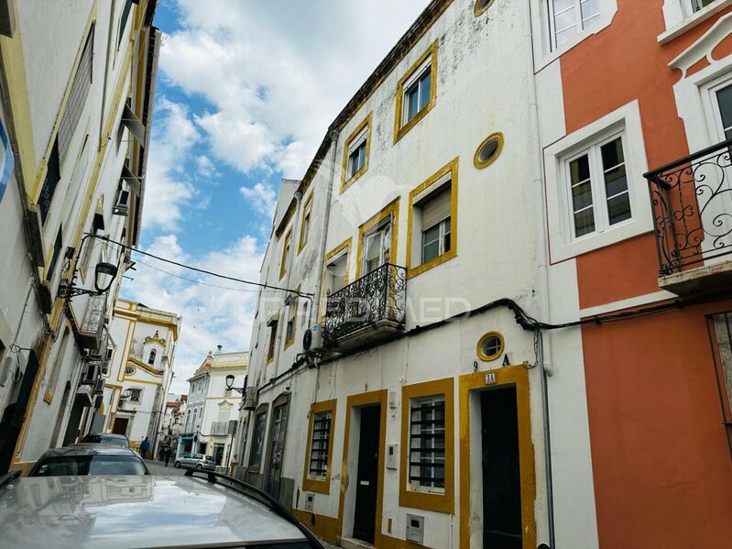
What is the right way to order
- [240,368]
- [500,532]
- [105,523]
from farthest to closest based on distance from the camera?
1. [240,368]
2. [500,532]
3. [105,523]

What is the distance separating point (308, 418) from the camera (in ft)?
39.4

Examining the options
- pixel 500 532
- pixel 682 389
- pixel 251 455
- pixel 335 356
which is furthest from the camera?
pixel 251 455

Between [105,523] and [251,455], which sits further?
[251,455]

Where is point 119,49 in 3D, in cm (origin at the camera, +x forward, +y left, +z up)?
(942, 485, 442)

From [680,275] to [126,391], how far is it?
146 ft

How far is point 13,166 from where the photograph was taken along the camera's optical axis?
4062 millimetres

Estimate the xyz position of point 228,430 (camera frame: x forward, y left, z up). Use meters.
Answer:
(44.53, 12.78, -14.48)

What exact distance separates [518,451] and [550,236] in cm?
297

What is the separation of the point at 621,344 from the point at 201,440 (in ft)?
159

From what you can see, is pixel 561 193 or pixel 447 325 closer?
pixel 561 193

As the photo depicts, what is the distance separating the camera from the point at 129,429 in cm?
4003

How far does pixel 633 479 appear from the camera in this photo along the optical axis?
4.89 m

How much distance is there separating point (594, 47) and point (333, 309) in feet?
23.6

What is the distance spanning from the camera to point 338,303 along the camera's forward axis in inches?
430

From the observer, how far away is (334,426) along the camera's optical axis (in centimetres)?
1063

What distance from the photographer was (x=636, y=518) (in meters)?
4.78

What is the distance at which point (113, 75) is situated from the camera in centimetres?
913

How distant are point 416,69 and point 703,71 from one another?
6.96m

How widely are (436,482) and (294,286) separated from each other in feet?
32.9

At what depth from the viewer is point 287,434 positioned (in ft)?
43.8

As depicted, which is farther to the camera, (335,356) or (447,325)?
(335,356)

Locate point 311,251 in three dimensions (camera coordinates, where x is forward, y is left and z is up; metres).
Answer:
(14.99, 1.72, 0.72)
